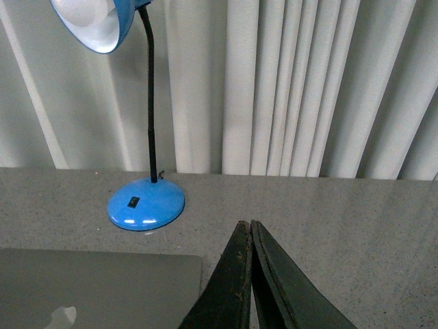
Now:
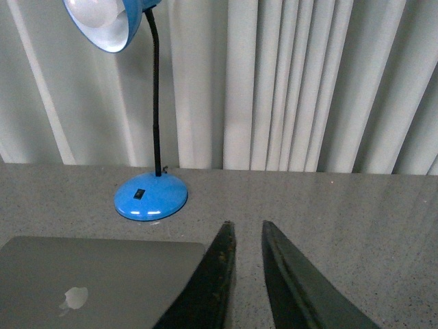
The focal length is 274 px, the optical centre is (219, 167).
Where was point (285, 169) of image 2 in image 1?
[286, 174]
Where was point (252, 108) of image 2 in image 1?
[253, 111]
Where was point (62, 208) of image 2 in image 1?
[53, 217]
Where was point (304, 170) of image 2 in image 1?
[307, 175]
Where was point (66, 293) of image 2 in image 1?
[52, 314]
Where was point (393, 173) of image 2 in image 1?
[399, 179]
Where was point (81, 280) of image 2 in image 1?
[70, 298]
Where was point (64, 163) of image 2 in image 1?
[56, 167]
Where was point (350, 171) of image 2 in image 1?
[353, 176]
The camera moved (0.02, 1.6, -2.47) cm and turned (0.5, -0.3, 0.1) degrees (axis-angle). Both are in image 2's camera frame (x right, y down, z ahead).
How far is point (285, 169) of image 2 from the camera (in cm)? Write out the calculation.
Match in image 1: (286, 174)
Lens distortion: small
With the camera's turn undone = (286, 174) rotated by (-0.5, 0.3, -0.1) degrees = (288, 176)
Parallax in y = 176 - 169 = 7 px, too small to triangulate
Estimated depth ≈ 62.8 cm
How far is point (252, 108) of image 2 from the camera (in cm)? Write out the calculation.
Match in image 1: (253, 111)
Lens distortion: small
With the camera's turn undone = (253, 111) rotated by (-0.5, 0.3, -0.1) degrees = (254, 113)
Parallax in y = 113 - 108 = 5 px, too small to triangulate
Estimated depth ≈ 54.9 cm
